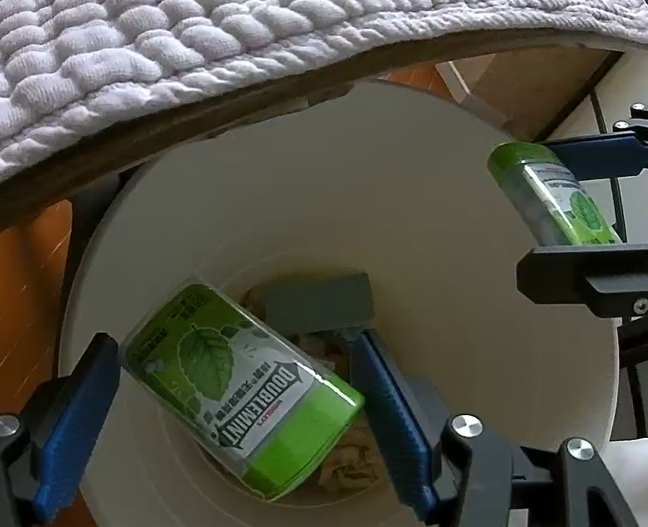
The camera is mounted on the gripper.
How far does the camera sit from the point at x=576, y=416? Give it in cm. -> 20.7
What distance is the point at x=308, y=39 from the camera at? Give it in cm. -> 9.6
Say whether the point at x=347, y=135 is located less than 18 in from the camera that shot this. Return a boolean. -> True
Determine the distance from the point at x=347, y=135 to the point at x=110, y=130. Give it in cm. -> 14.9
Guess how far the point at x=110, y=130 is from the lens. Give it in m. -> 0.076
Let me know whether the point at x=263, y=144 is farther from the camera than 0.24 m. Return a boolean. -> False
